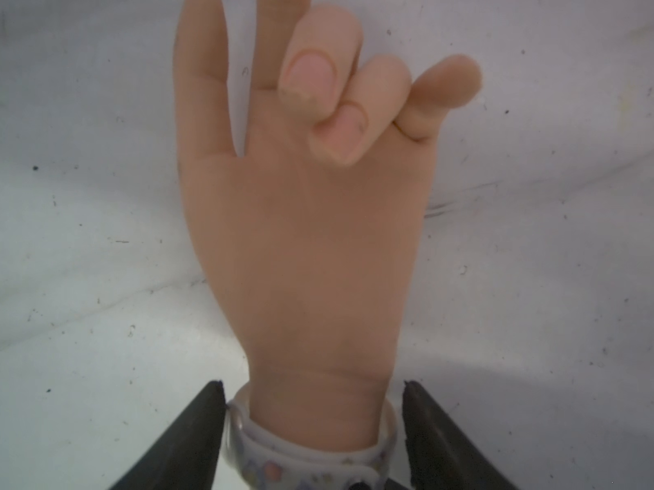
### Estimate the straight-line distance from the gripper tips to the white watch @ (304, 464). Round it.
0.02 m

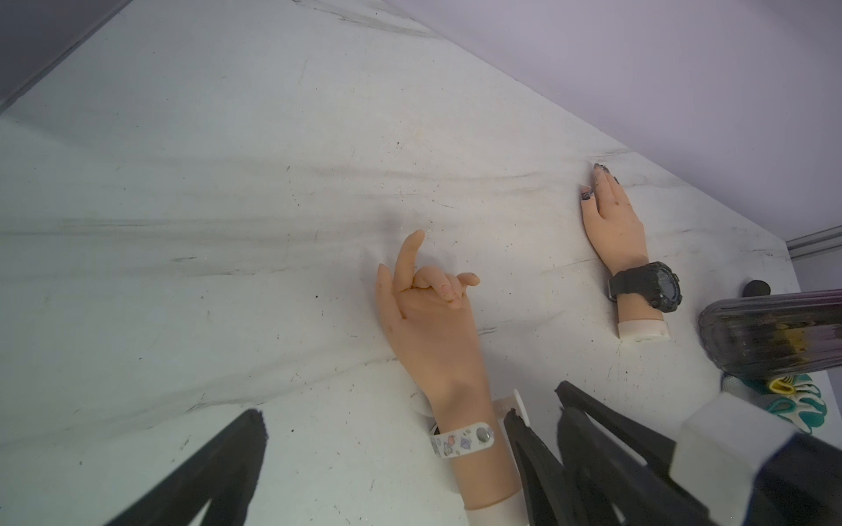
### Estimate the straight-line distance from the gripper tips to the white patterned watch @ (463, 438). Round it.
0.15 m

